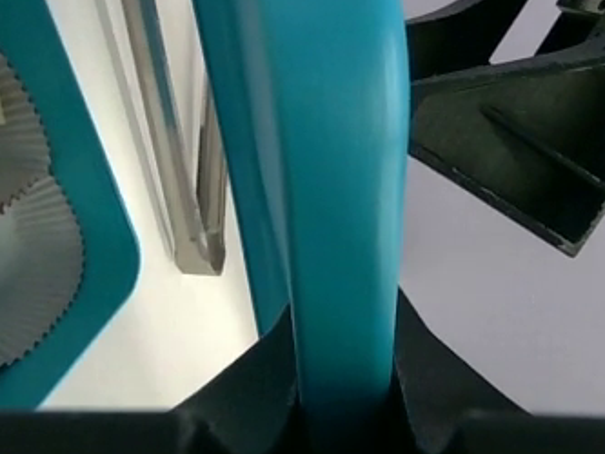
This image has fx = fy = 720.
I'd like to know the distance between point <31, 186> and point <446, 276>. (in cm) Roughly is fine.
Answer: Roughly 63 cm.
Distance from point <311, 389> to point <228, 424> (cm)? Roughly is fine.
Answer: About 1 cm.
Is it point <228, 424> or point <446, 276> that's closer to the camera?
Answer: Pretty sure it's point <228, 424>.
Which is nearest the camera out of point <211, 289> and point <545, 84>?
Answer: Closer: point <545, 84>
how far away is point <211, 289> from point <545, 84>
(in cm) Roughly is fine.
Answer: Roughly 32 cm.
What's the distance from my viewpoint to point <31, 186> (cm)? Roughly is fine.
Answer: I'd say 30 cm.
